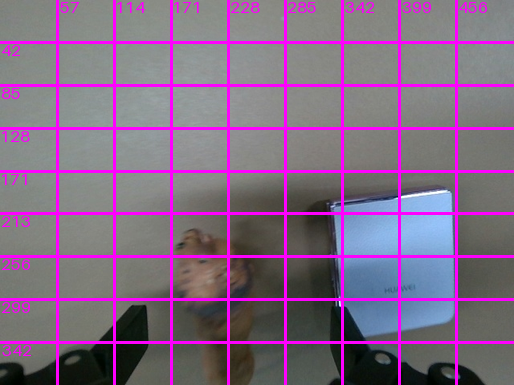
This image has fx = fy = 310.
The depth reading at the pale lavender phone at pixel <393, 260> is 19 centimetres.
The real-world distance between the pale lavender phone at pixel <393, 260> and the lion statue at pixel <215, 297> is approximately 11 centimetres.
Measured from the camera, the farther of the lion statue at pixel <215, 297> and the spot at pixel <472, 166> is the spot at pixel <472, 166>.
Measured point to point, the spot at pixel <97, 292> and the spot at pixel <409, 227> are 20 centimetres apart.
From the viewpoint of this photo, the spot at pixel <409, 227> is 18 centimetres away.
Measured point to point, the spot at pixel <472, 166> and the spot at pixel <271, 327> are 16 centimetres apart.
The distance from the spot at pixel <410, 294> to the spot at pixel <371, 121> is 11 centimetres.
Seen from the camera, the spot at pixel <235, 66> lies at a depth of 18 centimetres.
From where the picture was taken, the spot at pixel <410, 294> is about 19 centimetres away.
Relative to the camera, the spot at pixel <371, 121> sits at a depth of 19 centimetres.
